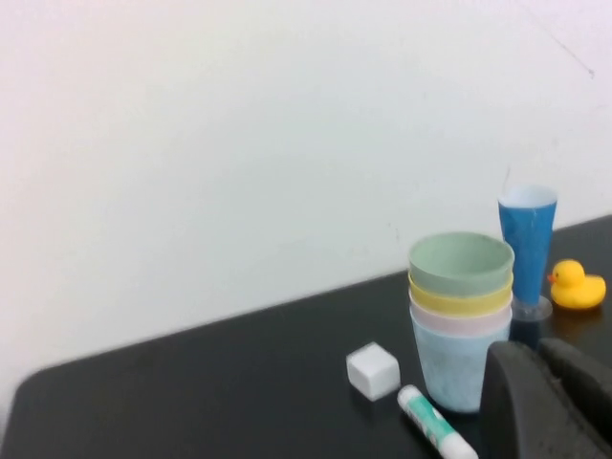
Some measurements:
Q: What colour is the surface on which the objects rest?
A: Black
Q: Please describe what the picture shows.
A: The picture shows a black surface against a pale wall, holding a stack of pastel cups, a blue cup, a yellow rubber duck, a white cube and a teal-and-white tube, with part of a dark gripper at the lower right.
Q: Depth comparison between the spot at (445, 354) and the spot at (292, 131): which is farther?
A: spot at (292, 131)
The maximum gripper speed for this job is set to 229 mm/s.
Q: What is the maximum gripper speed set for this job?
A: The maximum gripper speed is set to 229 mm/s.
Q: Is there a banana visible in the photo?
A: No, there is no banana visible in the photo.
